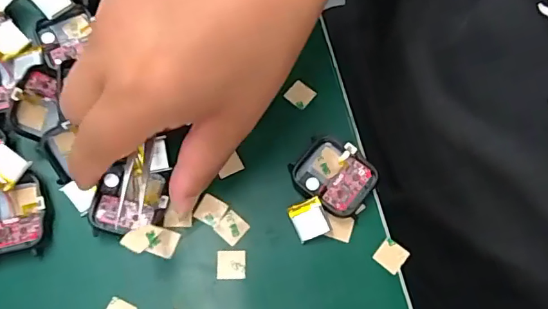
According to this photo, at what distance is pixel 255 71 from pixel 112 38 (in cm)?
6.2

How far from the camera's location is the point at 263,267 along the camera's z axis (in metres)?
0.269

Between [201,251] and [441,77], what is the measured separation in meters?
0.171

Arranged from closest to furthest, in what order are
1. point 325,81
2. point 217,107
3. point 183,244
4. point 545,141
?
point 217,107 < point 545,141 < point 183,244 < point 325,81

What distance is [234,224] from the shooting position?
0.276 metres

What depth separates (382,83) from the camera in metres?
0.329

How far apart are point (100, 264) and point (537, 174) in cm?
23.5

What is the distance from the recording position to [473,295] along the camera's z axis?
1.148 ft

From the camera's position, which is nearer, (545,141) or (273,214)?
(545,141)

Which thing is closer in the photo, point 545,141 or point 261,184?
point 545,141

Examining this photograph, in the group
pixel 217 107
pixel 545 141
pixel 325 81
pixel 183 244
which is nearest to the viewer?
pixel 217 107

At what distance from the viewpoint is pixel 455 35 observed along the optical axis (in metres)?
0.276

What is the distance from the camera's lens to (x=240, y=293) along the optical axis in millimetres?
262

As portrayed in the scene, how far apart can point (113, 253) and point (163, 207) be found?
0.124 ft

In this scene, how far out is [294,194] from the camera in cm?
28.4

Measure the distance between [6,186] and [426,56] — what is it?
25.1cm

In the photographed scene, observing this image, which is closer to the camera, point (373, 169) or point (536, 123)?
point (536, 123)

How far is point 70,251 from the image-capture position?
27.0cm

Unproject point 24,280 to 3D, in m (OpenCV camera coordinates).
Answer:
(-0.135, 0.068, 0.262)

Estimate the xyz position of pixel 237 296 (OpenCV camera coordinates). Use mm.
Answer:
(-20, 77, 262)

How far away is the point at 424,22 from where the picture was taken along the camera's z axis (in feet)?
0.974

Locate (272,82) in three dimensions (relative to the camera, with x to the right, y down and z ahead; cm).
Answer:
(-0.1, -3.4, 23.0)

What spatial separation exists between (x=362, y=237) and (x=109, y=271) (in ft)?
0.467
